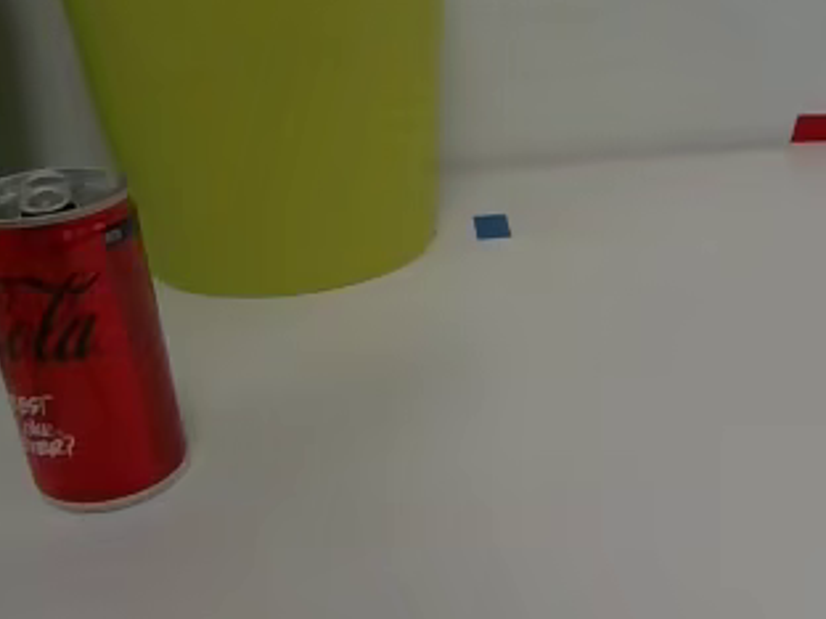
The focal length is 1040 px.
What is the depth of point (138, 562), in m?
0.327
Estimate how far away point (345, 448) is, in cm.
38.1
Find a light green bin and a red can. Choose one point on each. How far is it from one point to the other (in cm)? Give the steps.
Light green bin: pixel (244, 11), depth: about 43.4 cm
Red can: pixel (72, 339), depth: about 32.1 cm
Gap in the image plane: about 14.4 cm
Depth gap = 43.4 - 32.1 = 11.3 cm
Total distance = sqrt(gap in the image plane^2 + depth gap^2) = sqrt(14.4^2 + 11.3^2) = 18.3 cm
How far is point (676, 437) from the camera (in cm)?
38.0
